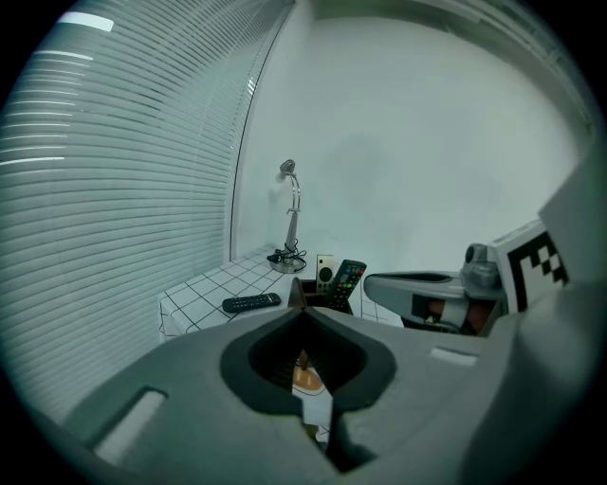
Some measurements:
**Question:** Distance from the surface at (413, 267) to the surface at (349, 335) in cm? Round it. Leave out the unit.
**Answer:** 77

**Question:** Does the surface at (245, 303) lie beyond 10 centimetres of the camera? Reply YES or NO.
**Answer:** YES.

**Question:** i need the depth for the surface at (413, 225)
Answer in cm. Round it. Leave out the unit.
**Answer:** 58

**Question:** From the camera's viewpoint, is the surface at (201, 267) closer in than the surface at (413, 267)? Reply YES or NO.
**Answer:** YES.

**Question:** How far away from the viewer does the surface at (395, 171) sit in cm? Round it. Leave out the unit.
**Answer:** 56

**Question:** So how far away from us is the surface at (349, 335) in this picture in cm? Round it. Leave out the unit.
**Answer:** 6

